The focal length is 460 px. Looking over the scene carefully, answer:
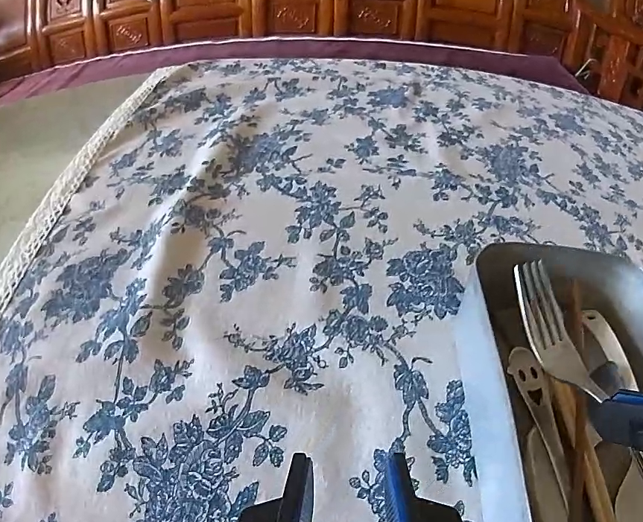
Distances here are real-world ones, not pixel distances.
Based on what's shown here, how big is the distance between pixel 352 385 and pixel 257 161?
0.788ft

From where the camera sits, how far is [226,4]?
114.2 cm

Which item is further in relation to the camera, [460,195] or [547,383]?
[460,195]

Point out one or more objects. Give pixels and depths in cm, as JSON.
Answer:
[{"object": "smiley-face utensil", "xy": [530, 380], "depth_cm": 21.9}, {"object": "tablecloth", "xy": [240, 265], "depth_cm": 30.0}, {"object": "steel fork", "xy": [549, 325], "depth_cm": 19.6}]

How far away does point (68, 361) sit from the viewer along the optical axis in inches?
9.51

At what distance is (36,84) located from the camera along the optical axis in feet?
3.51

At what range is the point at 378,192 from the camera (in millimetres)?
362

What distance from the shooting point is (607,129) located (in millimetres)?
522

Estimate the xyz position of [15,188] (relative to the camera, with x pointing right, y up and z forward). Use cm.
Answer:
(-32.2, 9.4, 40.5)

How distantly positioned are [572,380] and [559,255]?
8.7cm

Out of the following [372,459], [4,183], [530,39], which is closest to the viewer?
[372,459]

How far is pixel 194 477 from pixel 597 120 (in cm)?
64.6

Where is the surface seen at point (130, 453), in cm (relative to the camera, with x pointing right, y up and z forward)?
(-9.8, -9.1, 20.0)

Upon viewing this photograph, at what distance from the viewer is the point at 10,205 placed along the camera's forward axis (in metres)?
0.38

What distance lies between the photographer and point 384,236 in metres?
0.32

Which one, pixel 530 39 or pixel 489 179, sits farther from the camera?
pixel 530 39

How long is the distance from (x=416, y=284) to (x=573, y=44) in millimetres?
1231

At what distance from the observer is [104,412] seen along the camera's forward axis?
218 millimetres
